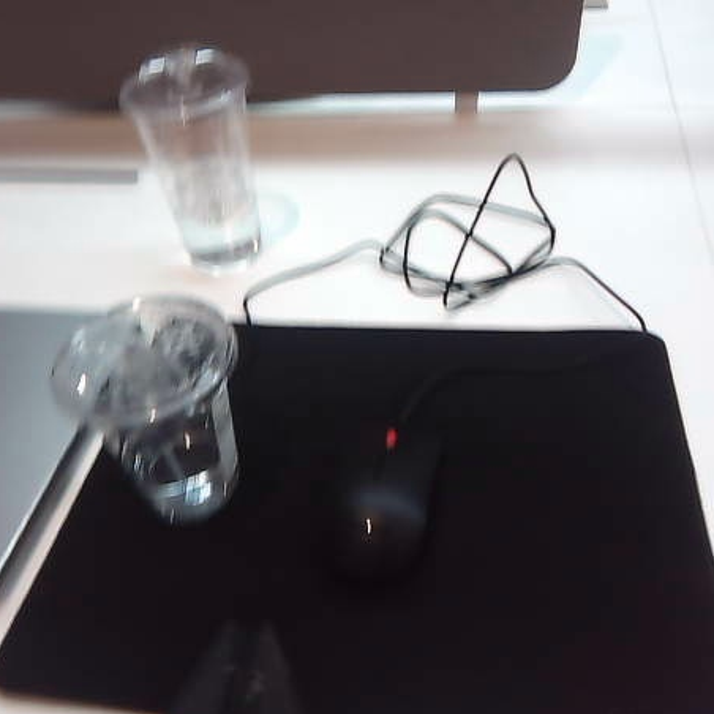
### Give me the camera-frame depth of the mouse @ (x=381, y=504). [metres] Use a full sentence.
Looking through the camera, the mouse @ (x=381, y=504) is about 0.382 m away.

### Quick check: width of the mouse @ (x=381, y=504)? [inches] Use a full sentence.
The breadth of the mouse @ (x=381, y=504) is about 2.0 in.

